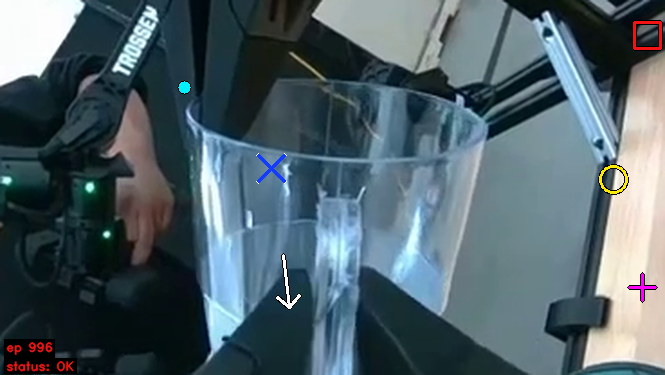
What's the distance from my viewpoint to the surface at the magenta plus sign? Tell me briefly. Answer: Maybe 0.464m.
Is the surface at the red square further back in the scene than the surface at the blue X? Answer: Yes
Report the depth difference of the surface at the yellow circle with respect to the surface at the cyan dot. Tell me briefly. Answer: Around 0.402m, I think.
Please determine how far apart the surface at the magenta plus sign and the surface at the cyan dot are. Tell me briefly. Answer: Close to 0.428m.
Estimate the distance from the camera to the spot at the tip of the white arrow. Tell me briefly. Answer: 0.085m, roughly.
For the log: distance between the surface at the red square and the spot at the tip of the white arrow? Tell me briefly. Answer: approx 0.604m
